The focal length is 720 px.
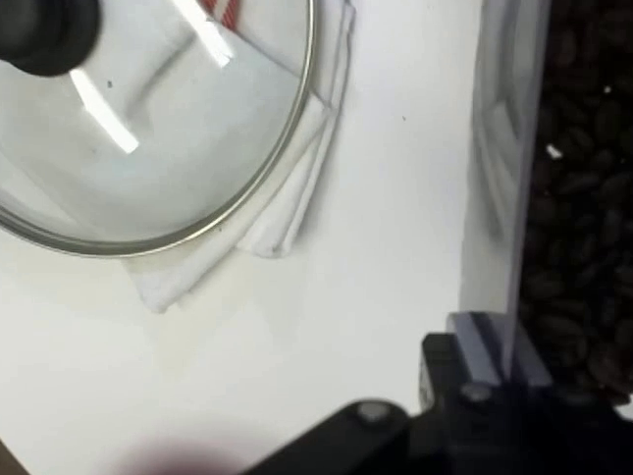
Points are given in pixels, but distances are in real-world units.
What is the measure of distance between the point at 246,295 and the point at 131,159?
95 mm

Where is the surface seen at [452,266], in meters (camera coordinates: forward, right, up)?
(0.370, 0.071, -0.015)

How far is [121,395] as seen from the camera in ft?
1.459

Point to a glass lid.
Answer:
(112, 154)

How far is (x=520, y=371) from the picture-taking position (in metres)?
0.139

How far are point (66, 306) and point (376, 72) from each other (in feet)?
0.755

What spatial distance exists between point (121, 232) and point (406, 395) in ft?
0.593

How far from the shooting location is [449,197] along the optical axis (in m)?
0.356

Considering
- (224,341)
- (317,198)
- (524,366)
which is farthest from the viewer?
(224,341)

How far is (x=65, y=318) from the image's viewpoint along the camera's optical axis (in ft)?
1.428

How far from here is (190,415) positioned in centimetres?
43.9

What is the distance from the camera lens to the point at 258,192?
359mm

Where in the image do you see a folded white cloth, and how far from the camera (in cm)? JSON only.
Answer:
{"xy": [297, 193], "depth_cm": 35.8}

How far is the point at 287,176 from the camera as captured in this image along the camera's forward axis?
358 mm

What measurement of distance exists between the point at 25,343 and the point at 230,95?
0.219 meters

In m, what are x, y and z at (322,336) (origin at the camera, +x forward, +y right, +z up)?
(0.399, 0.003, -0.055)

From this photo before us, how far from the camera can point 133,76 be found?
0.341 m

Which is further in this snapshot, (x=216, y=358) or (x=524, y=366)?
(x=216, y=358)
